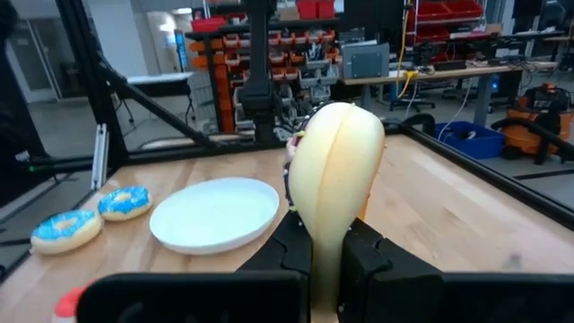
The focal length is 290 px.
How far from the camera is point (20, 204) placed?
7.346ft

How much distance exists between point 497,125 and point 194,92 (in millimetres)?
2545

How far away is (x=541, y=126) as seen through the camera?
2.193 metres

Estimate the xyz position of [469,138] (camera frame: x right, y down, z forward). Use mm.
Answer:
(1493, -203, 2387)

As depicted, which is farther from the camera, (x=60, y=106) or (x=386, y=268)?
(x=60, y=106)

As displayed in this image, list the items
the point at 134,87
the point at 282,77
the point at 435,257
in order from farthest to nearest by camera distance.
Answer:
the point at 282,77 → the point at 134,87 → the point at 435,257

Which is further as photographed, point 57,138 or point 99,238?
point 57,138

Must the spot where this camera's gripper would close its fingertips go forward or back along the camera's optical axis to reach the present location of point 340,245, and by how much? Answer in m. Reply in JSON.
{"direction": "back", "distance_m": 0.031}

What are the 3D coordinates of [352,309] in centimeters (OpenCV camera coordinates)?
(1.6, 3.5, 7.0)

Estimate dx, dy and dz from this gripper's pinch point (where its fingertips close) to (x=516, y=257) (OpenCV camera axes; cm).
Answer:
(25.1, 8.9, 22.3)

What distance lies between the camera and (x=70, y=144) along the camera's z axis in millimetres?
3148

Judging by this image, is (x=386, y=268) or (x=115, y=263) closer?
(x=386, y=268)

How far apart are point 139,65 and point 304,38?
132.47 inches

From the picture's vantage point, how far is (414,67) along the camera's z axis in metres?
2.327

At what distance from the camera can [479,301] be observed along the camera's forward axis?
3.6cm

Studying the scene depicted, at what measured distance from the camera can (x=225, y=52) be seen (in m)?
2.166

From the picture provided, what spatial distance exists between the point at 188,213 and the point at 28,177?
0.506m

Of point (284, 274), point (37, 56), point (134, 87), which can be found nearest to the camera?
point (284, 274)

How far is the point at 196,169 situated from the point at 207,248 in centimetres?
31.6

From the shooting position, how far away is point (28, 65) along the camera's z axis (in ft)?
13.618

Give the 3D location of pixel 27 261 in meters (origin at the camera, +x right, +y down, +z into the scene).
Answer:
(-0.351, 0.132, 0.389)

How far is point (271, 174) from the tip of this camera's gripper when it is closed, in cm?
48.5

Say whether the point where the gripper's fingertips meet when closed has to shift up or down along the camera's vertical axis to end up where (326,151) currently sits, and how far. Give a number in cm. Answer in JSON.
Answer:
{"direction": "up", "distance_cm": 2.2}

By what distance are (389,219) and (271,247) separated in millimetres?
384

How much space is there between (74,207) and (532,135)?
284.0 cm

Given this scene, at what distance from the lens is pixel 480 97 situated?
8.614 ft

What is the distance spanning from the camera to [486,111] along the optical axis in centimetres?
263.7
